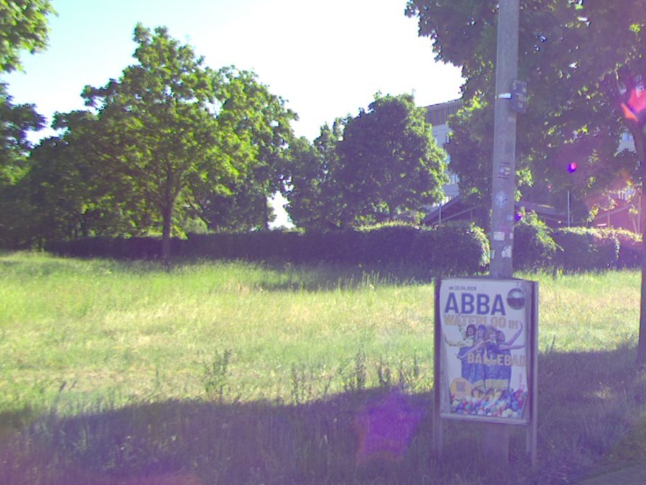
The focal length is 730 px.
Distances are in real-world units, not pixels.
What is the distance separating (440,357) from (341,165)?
3255 centimetres

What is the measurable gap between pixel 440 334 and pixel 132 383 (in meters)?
4.50

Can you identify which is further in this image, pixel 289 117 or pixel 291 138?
pixel 289 117

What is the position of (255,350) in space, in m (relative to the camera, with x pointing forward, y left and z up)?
(10.22, 0.88, -1.41)

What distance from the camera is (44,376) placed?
866cm

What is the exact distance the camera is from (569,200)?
3421 centimetres

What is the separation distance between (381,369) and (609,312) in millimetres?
11963

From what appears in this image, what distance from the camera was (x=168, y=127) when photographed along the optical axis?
2944 centimetres

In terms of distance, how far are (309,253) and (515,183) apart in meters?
31.4

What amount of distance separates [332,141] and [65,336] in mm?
26426

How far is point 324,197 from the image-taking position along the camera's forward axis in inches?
1697

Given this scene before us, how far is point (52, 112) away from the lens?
97.3ft

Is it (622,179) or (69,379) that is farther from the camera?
(622,179)

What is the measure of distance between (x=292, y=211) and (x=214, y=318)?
29642 mm

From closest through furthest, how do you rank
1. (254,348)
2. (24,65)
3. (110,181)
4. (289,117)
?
(24,65) → (254,348) → (110,181) → (289,117)

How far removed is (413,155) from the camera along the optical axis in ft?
120

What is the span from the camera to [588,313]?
1602cm

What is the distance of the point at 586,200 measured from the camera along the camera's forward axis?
34.1 metres

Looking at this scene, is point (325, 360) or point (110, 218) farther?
point (110, 218)

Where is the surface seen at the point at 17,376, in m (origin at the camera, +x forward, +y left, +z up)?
(8.90, 3.34, -1.45)

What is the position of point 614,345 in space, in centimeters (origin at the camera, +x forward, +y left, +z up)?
(1141, -479, -163)

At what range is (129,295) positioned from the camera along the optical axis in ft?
55.2

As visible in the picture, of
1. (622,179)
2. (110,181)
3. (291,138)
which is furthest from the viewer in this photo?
(291,138)
